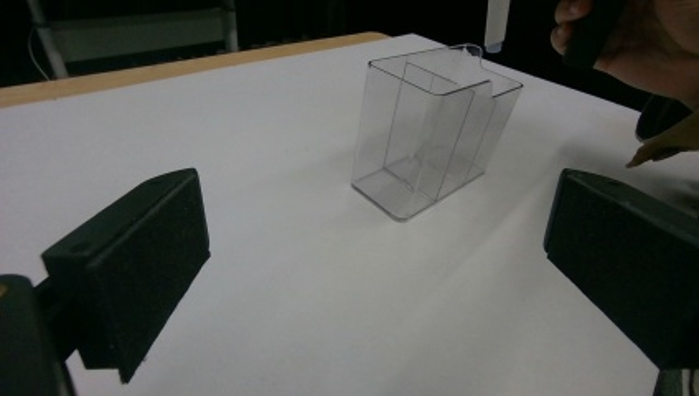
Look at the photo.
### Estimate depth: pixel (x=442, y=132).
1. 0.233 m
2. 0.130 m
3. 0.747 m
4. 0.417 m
1. 0.233 m

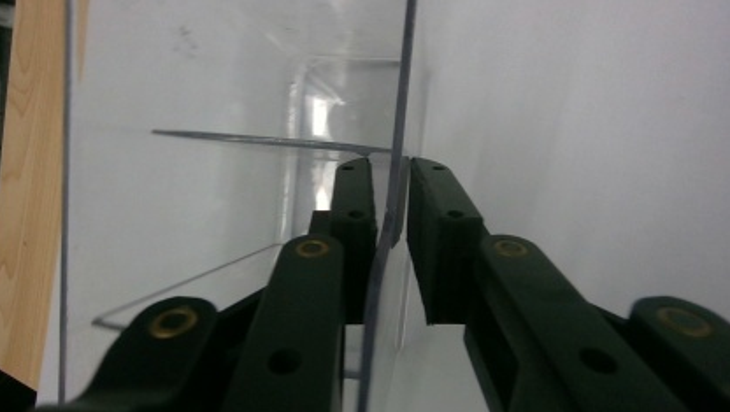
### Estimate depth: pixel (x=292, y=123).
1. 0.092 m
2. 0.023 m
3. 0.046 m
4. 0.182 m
4. 0.182 m

